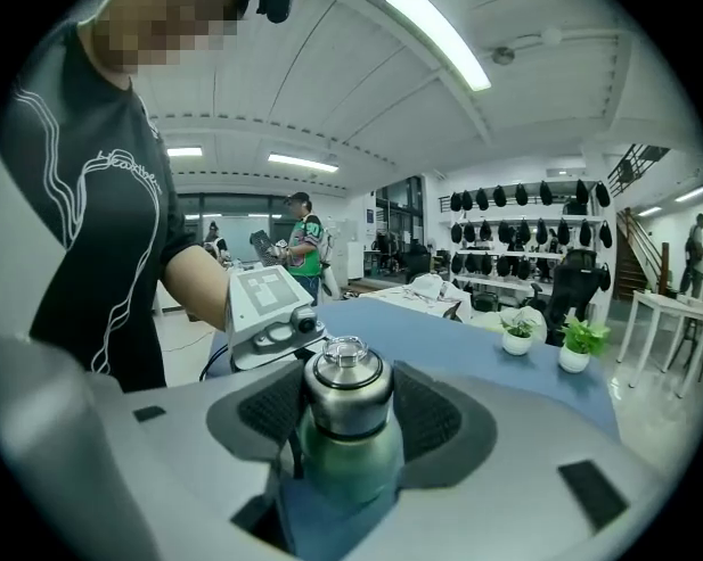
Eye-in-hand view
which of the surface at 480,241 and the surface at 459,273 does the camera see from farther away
The surface at 459,273

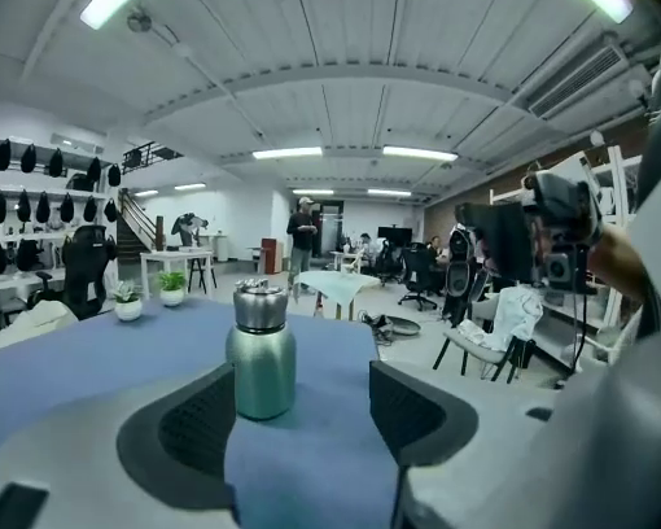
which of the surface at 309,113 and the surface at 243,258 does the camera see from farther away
The surface at 243,258

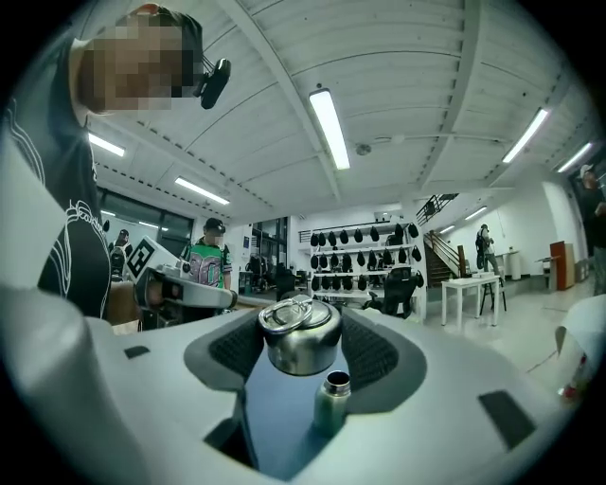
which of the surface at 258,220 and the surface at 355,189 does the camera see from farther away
The surface at 258,220

